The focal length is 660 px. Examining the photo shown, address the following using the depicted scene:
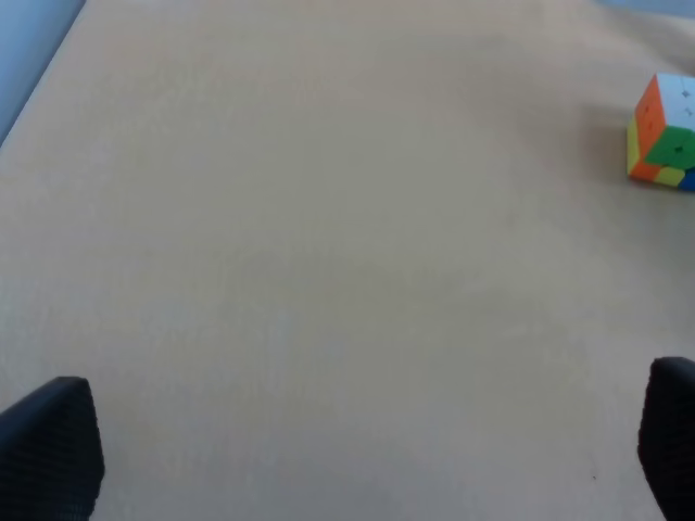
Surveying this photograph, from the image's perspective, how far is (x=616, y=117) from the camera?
524mm

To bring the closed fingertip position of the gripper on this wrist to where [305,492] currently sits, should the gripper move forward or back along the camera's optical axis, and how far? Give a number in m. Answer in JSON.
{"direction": "forward", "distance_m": 0.219}

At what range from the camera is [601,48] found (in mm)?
573

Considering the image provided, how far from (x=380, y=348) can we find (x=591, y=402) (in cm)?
12.4

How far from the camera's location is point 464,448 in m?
0.361

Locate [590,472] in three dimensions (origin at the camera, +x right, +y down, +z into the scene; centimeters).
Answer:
(12.9, 11.4, 36.0)

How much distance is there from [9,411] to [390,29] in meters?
0.517

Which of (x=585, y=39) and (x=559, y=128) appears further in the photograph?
(x=585, y=39)

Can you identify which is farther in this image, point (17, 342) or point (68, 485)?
point (17, 342)

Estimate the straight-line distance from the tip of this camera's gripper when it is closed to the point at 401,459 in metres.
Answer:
0.248

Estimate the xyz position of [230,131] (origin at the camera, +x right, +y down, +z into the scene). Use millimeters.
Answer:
(-87, -94, 480)

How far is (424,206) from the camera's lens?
45.6 cm

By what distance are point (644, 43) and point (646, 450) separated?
55.2cm

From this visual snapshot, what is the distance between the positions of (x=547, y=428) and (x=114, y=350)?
247mm

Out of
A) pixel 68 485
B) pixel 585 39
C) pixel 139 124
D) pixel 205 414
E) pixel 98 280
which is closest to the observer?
pixel 68 485

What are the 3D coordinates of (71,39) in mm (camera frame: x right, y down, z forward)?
(-217, -173, 520)

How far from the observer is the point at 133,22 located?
53.8 centimetres

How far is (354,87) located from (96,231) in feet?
0.735

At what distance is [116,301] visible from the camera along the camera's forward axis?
393 millimetres

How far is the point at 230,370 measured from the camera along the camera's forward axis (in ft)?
1.228

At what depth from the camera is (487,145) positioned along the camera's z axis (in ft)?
1.624

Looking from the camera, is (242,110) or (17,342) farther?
(242,110)

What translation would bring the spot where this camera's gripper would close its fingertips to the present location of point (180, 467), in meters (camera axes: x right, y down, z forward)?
(-0.090, 0.077, 0.221)

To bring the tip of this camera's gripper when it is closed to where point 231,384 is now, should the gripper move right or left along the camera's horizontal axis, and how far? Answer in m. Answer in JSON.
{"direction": "left", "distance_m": 0.070}

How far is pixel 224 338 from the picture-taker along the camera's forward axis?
38.5 centimetres

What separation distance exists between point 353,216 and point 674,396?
0.346 meters

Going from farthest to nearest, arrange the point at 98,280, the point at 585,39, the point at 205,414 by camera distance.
the point at 585,39
the point at 98,280
the point at 205,414
